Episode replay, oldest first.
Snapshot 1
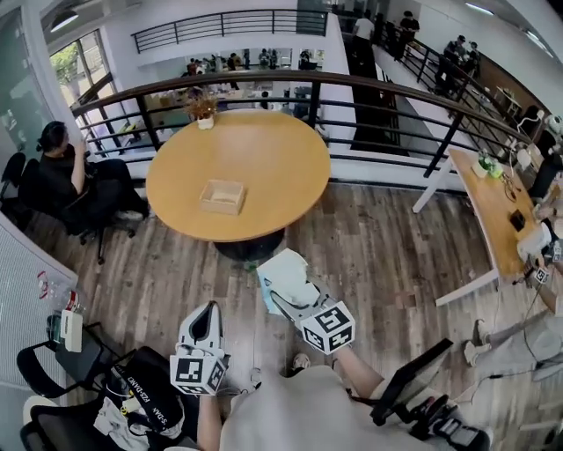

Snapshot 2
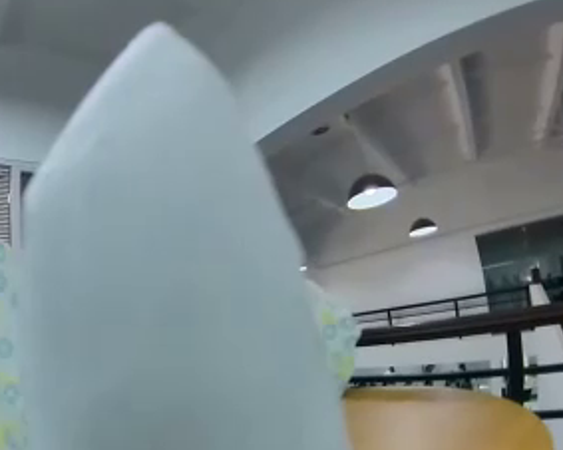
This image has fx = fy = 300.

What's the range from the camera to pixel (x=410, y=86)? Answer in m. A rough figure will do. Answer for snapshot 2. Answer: 3.5 m.
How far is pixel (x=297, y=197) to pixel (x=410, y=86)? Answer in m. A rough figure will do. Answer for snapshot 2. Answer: 2.5 m.
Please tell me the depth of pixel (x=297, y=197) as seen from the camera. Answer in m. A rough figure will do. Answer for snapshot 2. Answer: 5.4 m.
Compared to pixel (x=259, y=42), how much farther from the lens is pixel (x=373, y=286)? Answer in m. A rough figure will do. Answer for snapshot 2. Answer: 3.9 m.
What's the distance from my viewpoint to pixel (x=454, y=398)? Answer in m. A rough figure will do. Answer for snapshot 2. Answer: 0.8 m.
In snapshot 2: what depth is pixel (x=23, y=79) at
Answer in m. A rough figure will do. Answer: 1.6 m.
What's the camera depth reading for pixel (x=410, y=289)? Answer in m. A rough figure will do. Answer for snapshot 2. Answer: 5.3 m.
